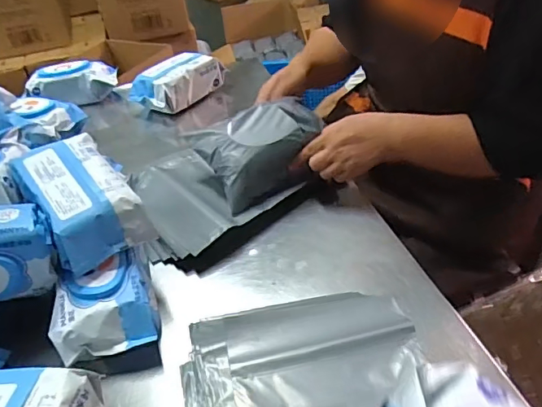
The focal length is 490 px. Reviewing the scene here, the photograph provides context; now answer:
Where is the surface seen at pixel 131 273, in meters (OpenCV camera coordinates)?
(-0.160, 0.080, 0.567)

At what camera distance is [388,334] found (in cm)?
47.3

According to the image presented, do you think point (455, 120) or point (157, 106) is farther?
point (157, 106)

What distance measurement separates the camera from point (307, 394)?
0.436m

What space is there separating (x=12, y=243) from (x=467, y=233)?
64.0 centimetres

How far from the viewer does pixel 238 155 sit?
689mm

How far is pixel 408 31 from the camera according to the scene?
2.544 ft

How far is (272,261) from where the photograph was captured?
647 mm

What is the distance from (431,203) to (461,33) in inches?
10.14

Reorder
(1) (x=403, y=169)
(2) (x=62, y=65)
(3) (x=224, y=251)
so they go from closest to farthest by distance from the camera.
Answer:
1. (3) (x=224, y=251)
2. (1) (x=403, y=169)
3. (2) (x=62, y=65)

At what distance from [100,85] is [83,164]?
525 mm

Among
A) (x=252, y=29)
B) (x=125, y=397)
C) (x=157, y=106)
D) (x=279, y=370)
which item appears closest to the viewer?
(x=279, y=370)

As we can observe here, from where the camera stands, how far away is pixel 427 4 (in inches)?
28.94

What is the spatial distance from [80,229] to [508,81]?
58.4cm

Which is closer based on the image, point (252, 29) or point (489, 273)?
point (489, 273)

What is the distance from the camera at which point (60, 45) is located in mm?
2008

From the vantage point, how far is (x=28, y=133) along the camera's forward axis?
858mm

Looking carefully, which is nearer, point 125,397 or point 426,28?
point 125,397

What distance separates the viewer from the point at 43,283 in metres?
0.564

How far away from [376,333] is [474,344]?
0.123 metres

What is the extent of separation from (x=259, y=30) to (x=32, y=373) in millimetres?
1887

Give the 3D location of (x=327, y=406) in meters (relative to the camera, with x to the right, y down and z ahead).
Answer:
(0.049, 0.175, 0.425)

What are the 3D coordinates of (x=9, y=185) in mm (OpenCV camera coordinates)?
(-317, -21, 599)
